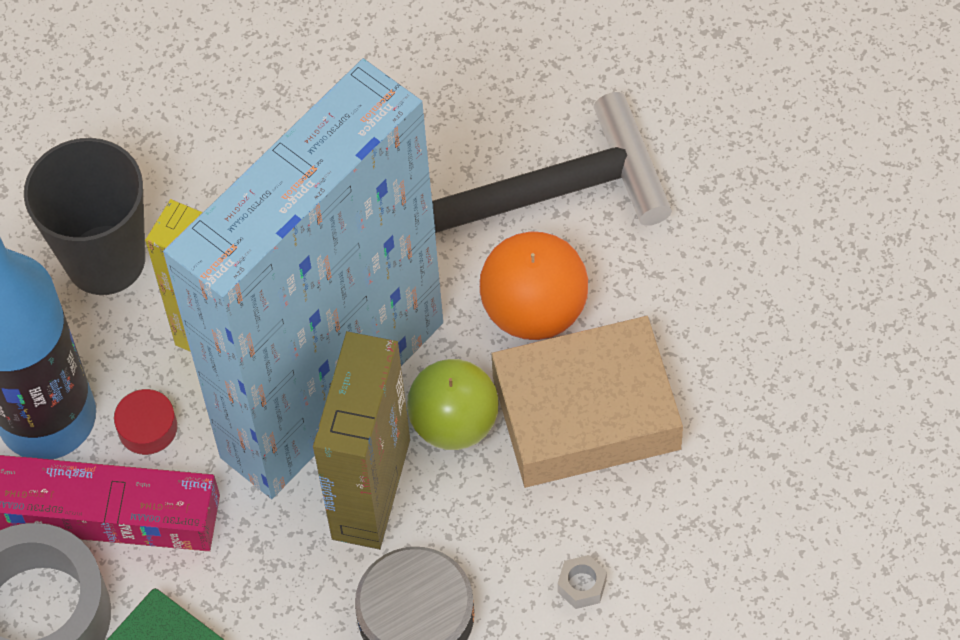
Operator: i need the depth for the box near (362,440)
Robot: 1.90m.
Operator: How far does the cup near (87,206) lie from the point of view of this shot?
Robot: 2.15m.
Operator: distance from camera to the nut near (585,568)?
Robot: 2.02m.
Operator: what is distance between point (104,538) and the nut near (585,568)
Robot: 0.36m.
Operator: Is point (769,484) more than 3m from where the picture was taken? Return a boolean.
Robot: False
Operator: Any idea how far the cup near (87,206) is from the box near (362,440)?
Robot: 0.37m.
